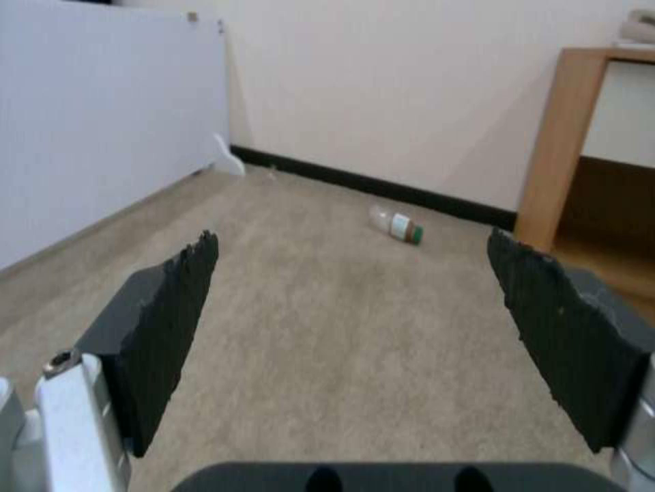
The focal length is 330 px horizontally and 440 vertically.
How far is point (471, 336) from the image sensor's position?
70.6 cm

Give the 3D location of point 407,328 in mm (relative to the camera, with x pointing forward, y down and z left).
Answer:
(706, 131, -169)

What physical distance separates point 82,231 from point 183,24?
1.867 feet

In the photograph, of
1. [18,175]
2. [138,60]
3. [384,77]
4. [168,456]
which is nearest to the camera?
[168,456]

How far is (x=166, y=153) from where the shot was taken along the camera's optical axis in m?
1.071

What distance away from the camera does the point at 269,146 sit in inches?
52.65

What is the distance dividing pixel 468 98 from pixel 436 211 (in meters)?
0.296

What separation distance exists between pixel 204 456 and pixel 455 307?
1.887 feet

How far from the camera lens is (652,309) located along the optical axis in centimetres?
77.2

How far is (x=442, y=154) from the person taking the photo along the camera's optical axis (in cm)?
112.3

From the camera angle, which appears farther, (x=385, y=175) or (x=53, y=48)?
(x=385, y=175)

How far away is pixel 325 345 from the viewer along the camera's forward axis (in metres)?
0.648

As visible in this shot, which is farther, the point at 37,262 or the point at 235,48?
the point at 235,48

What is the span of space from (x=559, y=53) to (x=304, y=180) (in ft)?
2.808

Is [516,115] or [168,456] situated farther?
[516,115]

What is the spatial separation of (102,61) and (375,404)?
34.97 inches

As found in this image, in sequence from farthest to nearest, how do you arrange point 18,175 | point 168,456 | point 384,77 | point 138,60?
point 384,77 → point 138,60 → point 18,175 → point 168,456

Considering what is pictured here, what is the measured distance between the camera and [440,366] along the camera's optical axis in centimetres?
63.2

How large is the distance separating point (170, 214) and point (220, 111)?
45.3 cm

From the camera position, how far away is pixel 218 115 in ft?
4.241

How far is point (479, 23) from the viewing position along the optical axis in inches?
38.09

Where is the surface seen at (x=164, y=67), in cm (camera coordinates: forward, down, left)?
(101.1, -41.1, 50.2)

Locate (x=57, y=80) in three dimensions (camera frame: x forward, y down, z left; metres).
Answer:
(0.740, -0.279, 0.607)
